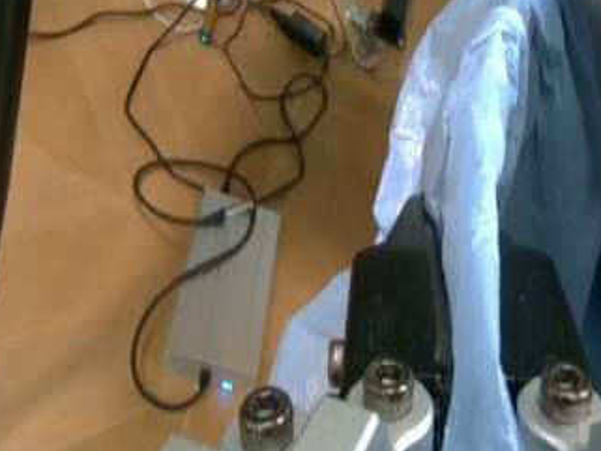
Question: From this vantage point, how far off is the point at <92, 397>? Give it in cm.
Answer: 86.3 centimeters.

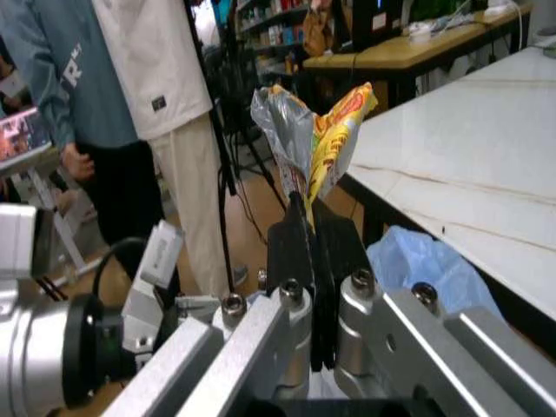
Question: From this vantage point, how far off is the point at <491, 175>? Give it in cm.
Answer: 36.6 centimeters.

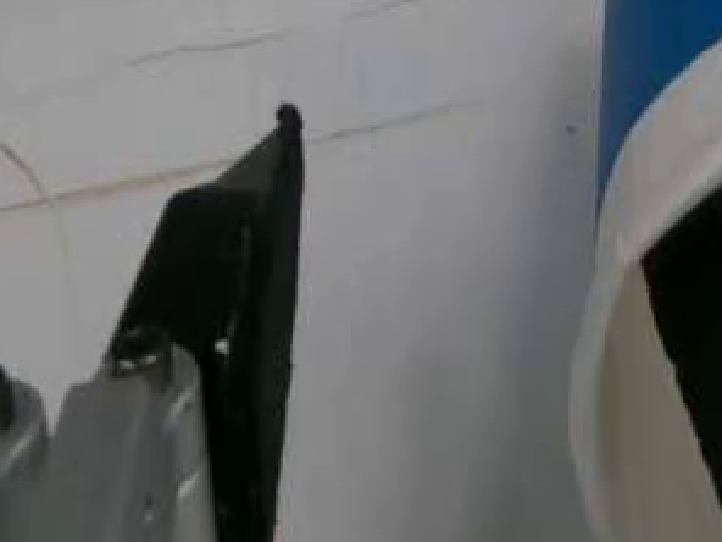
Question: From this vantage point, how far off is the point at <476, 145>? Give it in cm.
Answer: 18.0 centimeters.

